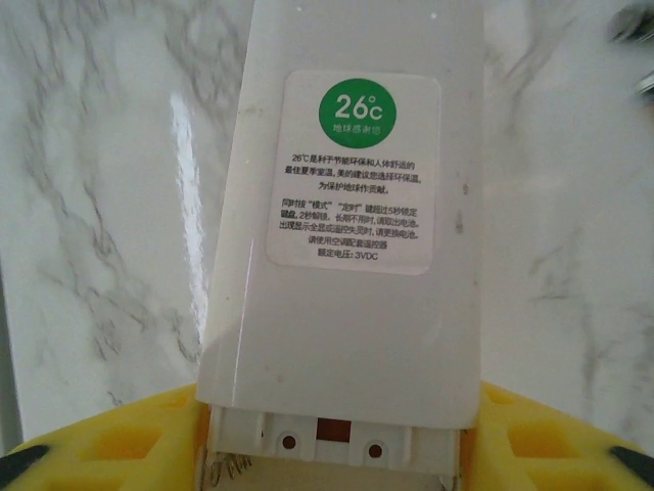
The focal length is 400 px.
- In three-dimensional space, how far apart are the point at (601, 80) and the point at (305, 25), in centimeters?
- 12.2 centimeters
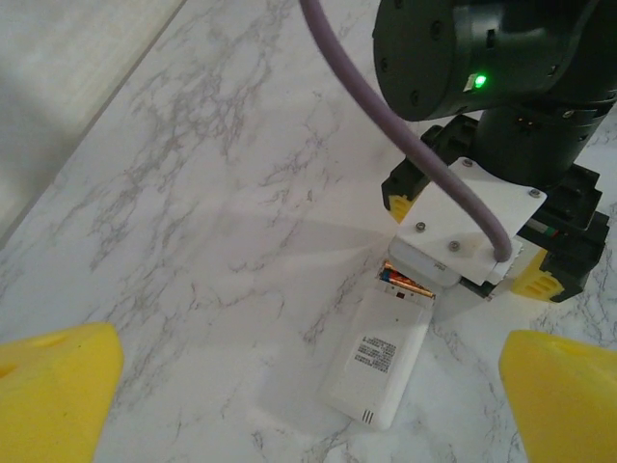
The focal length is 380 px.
- In three-dimensional space, how far apart are the point at (388, 231) and the point at (404, 231), in centimeters?
- 14.4 centimeters
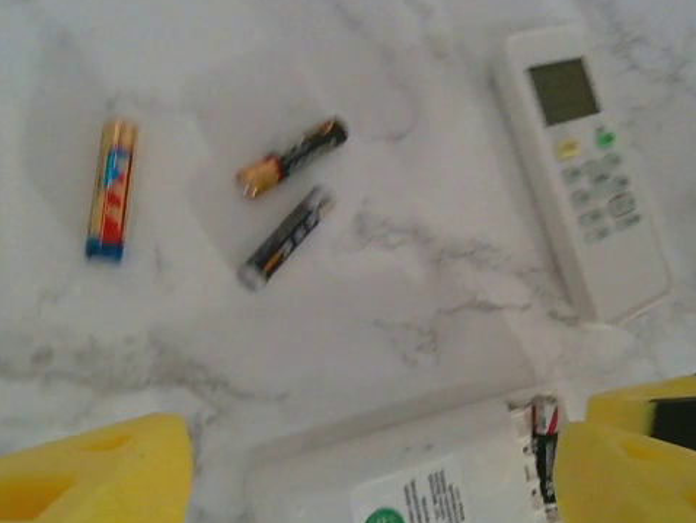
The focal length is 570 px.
- In three-dimensional space, how far apart are the point at (108, 29) and the point at (686, 347), in centimeters?
- 28.6 centimeters
